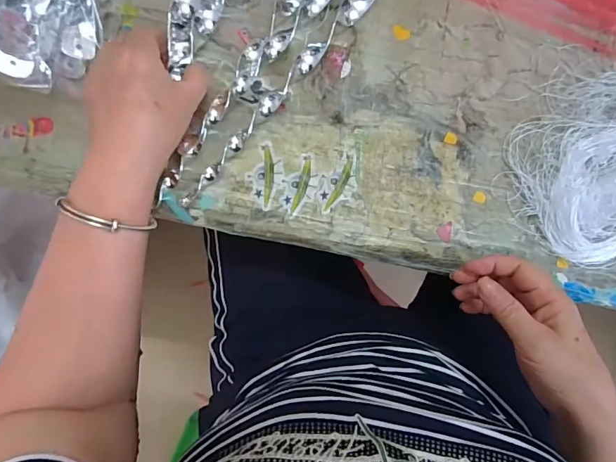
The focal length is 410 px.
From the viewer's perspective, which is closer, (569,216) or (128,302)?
(128,302)

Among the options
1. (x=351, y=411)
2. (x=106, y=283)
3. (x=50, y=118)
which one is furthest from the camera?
(x=50, y=118)

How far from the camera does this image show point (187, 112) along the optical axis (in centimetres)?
33.7

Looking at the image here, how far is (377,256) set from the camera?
0.381 m

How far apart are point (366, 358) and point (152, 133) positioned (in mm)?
255

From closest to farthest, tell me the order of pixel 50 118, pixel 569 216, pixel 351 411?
pixel 351 411 < pixel 569 216 < pixel 50 118

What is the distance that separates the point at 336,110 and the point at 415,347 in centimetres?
23.3

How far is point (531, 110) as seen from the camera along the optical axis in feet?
1.221

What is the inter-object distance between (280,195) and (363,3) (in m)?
0.190

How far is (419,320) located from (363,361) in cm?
21.2

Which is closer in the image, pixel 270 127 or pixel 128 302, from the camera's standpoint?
pixel 128 302

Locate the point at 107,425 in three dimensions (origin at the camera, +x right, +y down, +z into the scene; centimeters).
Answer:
(-12.7, 12.4, 28.9)

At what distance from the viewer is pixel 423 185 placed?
0.378 meters

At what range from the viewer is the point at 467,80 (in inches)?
14.73

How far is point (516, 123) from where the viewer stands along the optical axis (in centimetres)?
37.2

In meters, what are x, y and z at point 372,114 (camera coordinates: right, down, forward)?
(0.063, -0.112, 0.379)

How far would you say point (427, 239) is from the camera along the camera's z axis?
377 millimetres

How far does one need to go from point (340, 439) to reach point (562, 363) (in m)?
0.164

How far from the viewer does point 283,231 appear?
1.254 feet

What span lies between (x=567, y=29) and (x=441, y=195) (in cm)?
21.6

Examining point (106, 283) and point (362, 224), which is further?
point (362, 224)

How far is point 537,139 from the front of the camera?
368 mm

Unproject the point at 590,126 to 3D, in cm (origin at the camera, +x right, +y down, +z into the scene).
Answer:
(27.0, -10.0, 35.6)
